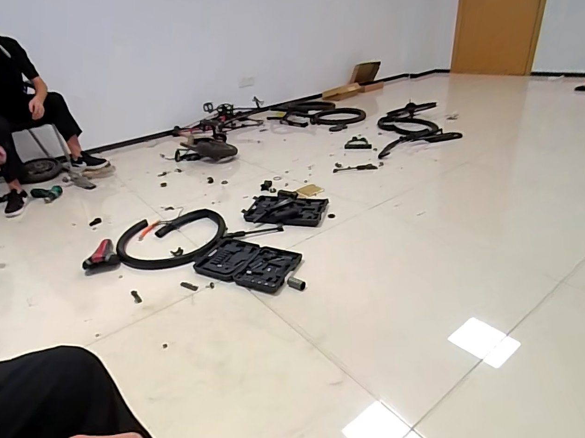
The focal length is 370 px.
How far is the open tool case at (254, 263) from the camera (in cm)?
145.7
